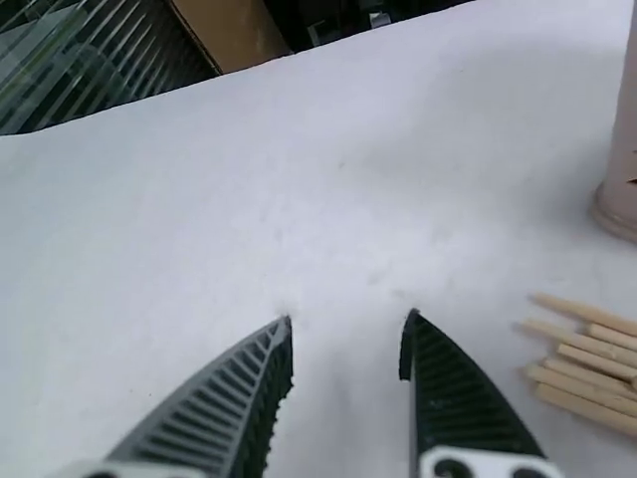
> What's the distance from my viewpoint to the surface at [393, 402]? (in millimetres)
About 183 mm.
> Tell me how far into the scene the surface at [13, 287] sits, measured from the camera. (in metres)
I'd say 0.345 m.
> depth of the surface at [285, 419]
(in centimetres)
The depth is 19.7 cm.
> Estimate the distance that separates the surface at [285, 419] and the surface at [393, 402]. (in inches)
1.9 in or so.
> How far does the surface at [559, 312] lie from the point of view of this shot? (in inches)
The surface at [559, 312] sits about 7.0 in away.
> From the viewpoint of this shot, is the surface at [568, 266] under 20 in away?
Yep
